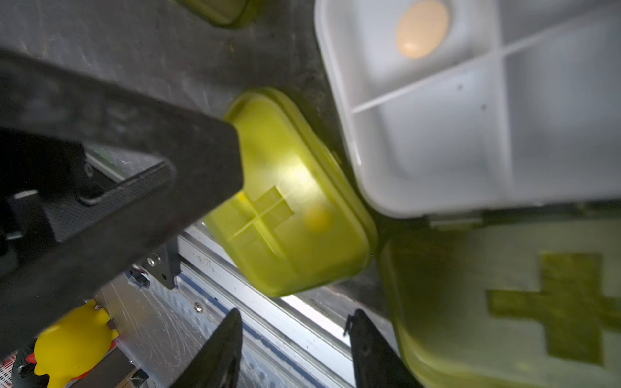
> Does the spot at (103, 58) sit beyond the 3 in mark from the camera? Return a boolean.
true
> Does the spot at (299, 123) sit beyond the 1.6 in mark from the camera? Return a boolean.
true
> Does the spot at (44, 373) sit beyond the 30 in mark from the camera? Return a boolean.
false
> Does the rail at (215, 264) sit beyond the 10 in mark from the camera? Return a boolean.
false
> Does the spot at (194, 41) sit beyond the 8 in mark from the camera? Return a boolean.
false
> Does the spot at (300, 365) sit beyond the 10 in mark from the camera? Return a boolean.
false
